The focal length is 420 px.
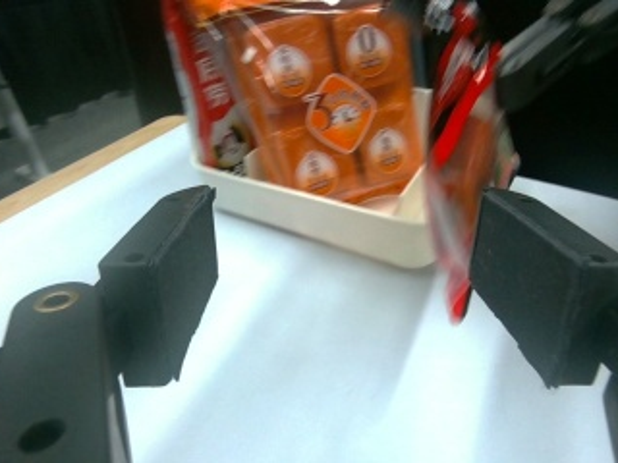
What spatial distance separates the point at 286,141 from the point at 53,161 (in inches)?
74.11

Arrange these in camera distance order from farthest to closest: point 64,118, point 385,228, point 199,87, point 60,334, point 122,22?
1. point 64,118
2. point 122,22
3. point 199,87
4. point 385,228
5. point 60,334

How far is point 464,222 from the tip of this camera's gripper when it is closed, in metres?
0.098

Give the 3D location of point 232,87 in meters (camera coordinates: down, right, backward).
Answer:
(-0.110, -0.058, -0.321)

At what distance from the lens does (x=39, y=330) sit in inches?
2.58

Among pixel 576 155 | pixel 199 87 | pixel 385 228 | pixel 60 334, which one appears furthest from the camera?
pixel 576 155

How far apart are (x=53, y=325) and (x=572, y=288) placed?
0.288 ft

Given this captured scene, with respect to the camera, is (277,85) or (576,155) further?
(576,155)

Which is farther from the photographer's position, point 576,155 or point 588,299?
point 576,155

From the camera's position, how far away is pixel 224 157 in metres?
0.358

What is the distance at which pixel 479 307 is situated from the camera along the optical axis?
0.292 m

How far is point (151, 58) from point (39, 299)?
4.744 ft

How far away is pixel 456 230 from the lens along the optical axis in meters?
0.182

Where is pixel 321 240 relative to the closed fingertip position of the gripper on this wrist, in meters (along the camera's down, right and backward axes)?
(0.012, 0.003, -0.235)

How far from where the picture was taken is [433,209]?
179 millimetres

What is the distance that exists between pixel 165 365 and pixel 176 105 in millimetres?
1485

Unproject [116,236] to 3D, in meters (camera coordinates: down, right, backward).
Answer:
(0.004, -0.167, -0.368)

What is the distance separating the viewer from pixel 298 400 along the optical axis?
0.796 ft

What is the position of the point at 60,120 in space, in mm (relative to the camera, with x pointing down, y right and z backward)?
(-575, -1283, -2184)

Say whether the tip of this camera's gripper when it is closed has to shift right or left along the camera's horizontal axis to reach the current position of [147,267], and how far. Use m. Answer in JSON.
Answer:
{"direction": "left", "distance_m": 0.035}

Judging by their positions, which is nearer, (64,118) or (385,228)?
(385,228)

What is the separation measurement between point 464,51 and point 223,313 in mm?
220

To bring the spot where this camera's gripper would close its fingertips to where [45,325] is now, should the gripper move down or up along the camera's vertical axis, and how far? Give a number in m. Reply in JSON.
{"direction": "down", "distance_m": 0.019}

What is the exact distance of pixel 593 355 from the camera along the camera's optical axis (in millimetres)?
77

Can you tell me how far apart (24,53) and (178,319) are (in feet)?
7.919

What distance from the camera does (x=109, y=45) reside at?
7.467 feet

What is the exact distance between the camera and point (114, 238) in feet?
1.199
